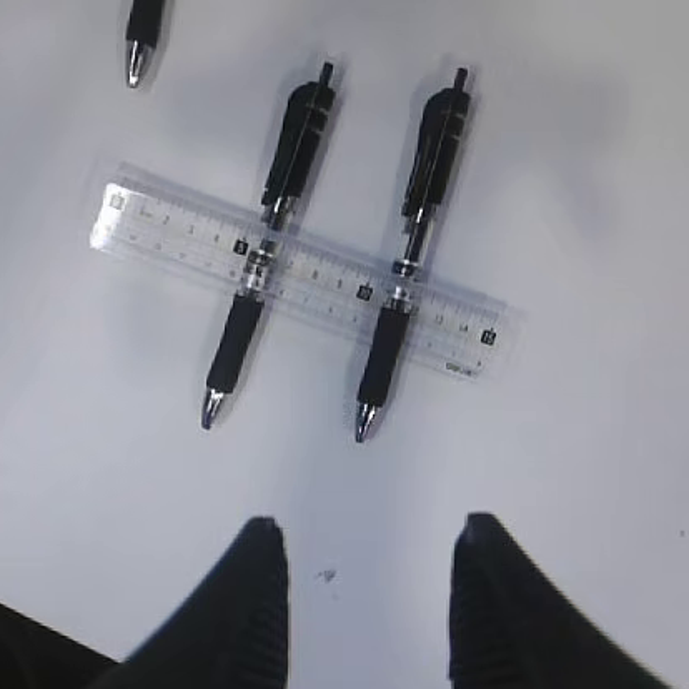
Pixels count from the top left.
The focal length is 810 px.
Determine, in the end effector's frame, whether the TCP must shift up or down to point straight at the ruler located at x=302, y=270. Down.
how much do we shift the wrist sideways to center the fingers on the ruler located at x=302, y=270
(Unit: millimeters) Left by 20 millimeters.
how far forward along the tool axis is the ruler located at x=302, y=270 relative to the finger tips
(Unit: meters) Roughly 0.201 meters.
